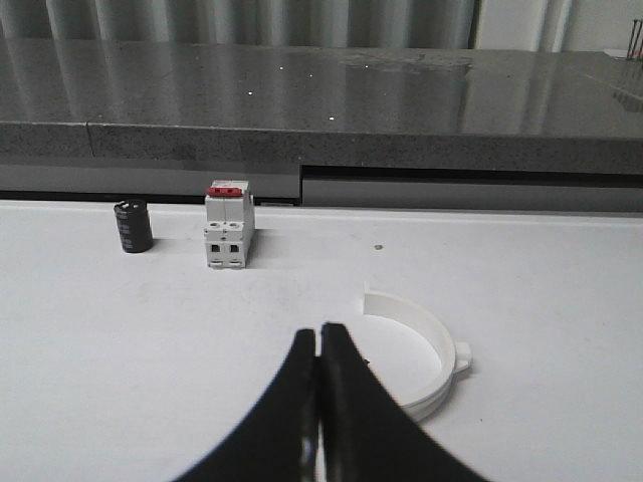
distance camera to the spot at (449, 216) (centimetres):
57
distance camera to the spot at (528, 334) (centimetres):
39
distance camera to the spot at (595, 24) (centimetres):
105
distance camera to the spot at (576, 202) (centimetres):
59
distance camera to the spot at (183, 165) (centimetres):
57
distance camera to the spot at (233, 38) (centimetres):
106
real distance the spot at (595, 24) to the spot at (233, 38) (centimetres):
76
depth at the spot at (274, 182) (centimetres):
58
